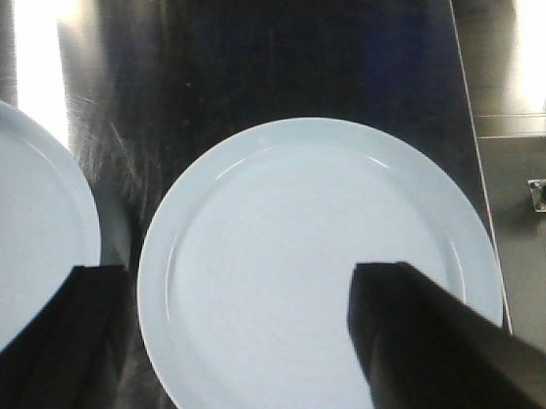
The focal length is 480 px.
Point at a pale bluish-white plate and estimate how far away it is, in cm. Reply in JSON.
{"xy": [259, 235], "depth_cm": 27.9}
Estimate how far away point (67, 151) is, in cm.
31.0
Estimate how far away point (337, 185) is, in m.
0.287
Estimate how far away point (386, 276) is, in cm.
10.0
